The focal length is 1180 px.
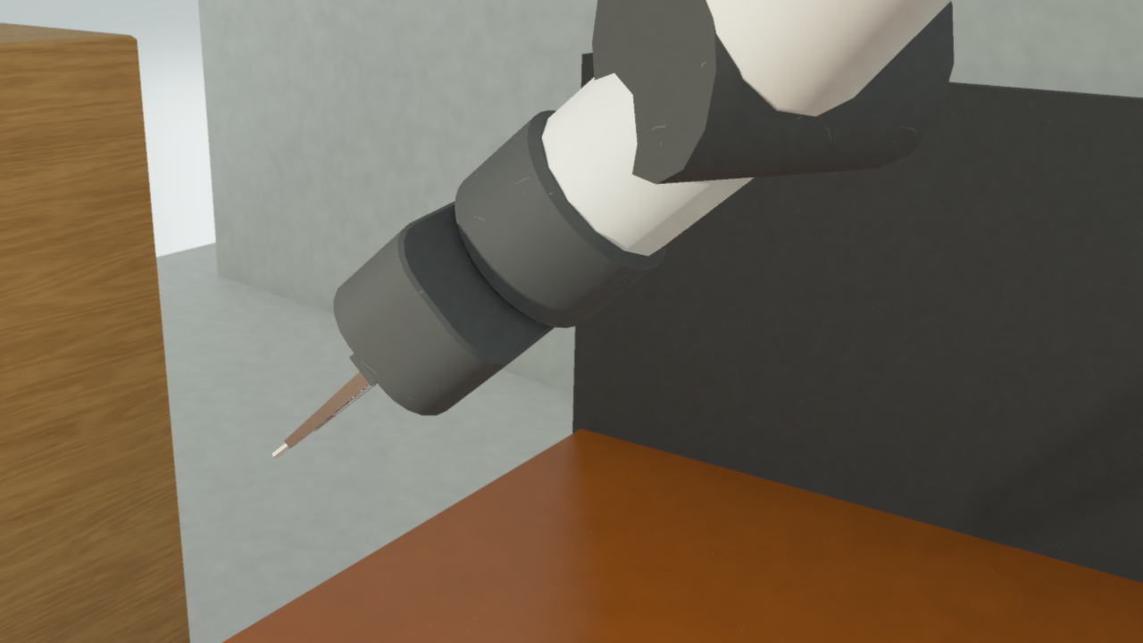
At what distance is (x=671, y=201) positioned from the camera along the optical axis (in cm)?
36.7

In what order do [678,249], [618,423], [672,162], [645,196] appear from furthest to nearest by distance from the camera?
[618,423], [678,249], [645,196], [672,162]

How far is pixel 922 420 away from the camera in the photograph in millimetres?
1183

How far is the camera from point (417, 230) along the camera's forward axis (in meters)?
0.384

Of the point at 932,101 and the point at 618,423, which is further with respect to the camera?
the point at 618,423

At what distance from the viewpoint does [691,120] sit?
12.88 inches

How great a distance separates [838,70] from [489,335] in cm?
14.2

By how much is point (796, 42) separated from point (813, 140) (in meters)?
0.061

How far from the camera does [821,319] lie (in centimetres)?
121.6

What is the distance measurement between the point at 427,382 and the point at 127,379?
35.67 inches

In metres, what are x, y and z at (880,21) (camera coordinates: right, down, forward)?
(0.070, -0.068, 0.268)

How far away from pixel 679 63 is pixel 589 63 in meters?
0.984

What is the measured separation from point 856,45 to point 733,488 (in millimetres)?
1031

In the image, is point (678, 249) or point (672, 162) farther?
point (678, 249)

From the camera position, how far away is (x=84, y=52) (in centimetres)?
108.4

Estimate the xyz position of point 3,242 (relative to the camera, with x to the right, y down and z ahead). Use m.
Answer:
(-0.506, -0.070, 1.052)

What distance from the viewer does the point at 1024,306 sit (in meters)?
1.101

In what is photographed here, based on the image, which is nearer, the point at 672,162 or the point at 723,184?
the point at 672,162

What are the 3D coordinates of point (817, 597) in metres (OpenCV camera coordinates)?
(0.222, 0.249, 1.066)

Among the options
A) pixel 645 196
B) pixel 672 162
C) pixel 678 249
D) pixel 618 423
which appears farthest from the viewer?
pixel 618 423

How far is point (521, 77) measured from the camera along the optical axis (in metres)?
3.857

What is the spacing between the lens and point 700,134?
32.4cm

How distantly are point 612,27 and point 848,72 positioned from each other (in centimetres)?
9.0
